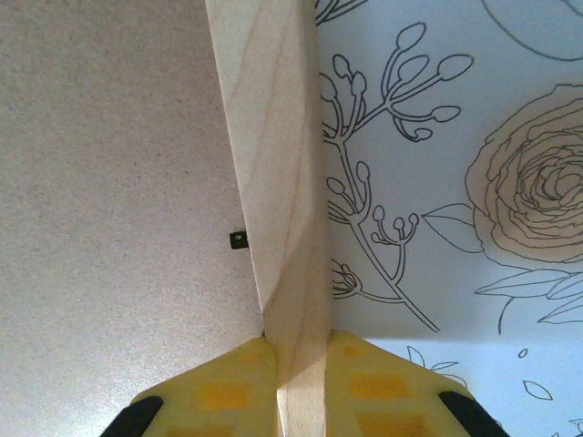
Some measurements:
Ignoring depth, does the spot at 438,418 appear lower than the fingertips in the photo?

yes

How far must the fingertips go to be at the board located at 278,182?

around 1.8 in

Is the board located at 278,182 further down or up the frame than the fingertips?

up

